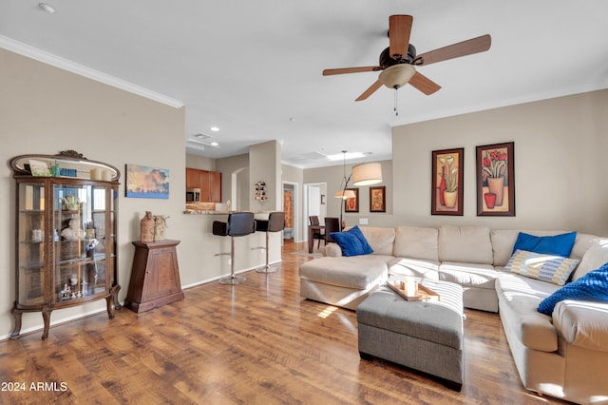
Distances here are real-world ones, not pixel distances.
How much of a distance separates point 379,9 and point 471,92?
6.90ft

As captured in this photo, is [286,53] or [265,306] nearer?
[286,53]

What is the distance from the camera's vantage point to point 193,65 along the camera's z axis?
104 inches

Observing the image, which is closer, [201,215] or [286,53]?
[286,53]

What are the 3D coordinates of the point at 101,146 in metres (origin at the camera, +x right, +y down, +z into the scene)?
(-2.26, -0.62, 2.85)

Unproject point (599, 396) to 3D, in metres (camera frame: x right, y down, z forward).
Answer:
(1.67, 1.10, 1.44)

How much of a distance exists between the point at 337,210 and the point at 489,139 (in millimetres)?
5113

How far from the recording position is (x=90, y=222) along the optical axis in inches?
102

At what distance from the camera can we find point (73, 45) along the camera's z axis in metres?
2.32

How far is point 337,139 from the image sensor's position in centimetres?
543

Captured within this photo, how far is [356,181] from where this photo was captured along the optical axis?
343 cm

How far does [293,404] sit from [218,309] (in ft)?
5.48

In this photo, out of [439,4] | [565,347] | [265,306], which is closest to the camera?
[565,347]

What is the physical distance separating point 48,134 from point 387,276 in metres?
3.99

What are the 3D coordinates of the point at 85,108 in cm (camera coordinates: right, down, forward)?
(-234, -100, 274)

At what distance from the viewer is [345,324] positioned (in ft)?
8.34

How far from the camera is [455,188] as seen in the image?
3.82 metres

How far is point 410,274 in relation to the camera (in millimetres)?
3092

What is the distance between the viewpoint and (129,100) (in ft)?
10.1

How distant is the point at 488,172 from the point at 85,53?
4.96 meters

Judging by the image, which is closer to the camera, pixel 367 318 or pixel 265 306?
pixel 367 318

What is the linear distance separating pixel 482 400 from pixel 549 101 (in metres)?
3.74

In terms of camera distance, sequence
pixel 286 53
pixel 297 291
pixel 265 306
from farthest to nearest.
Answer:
pixel 297 291
pixel 265 306
pixel 286 53
